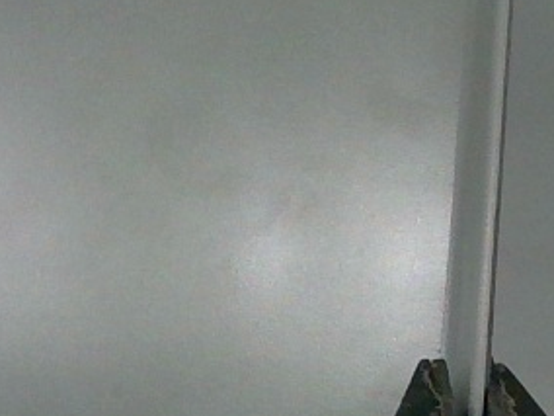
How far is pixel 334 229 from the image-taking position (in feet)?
0.394

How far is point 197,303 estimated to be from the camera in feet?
0.415

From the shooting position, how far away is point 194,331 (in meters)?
0.125

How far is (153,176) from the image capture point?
0.140 meters

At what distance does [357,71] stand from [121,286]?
2.08 inches

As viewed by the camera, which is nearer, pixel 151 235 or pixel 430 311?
pixel 430 311

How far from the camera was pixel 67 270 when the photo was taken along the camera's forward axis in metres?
0.141

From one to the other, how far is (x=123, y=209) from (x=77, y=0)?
0.172ft

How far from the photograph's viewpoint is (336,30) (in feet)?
0.441

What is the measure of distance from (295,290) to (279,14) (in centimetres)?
5.2

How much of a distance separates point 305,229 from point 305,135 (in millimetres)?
17

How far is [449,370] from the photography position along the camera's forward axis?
0.298 ft

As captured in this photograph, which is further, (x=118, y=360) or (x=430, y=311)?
(x=118, y=360)

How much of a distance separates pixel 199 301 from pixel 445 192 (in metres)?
0.042

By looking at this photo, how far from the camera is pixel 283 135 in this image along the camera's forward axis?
13.1 centimetres

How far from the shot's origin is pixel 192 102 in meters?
0.143

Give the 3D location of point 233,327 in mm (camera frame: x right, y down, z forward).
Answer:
(-6, 18, 122)

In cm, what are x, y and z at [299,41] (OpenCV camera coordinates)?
(0.4, -2.9, 13.7)

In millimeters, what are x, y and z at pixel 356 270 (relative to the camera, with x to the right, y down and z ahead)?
(12, 9, 116)
